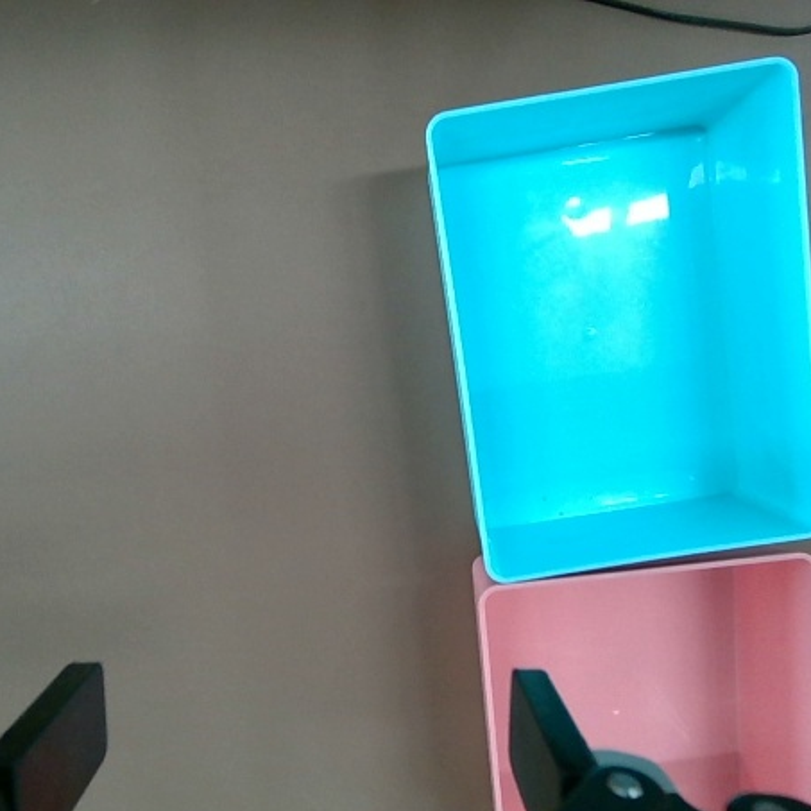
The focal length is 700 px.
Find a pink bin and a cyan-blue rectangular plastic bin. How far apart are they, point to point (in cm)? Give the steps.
Pink bin: pixel (686, 666), depth ≈ 59.3 cm
Cyan-blue rectangular plastic bin: pixel (623, 222), depth ≈ 55.5 cm
Offset across the image ≈ 37.7 cm
Depth offset = 59.3 - 55.5 = 3.8 cm
Straight-line distance = √(offset across the image² + depth offset²) = √(37.7² + 3.8²) = 37.9 cm
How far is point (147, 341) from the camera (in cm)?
57.0
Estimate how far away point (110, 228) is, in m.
0.561
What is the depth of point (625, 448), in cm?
57.7
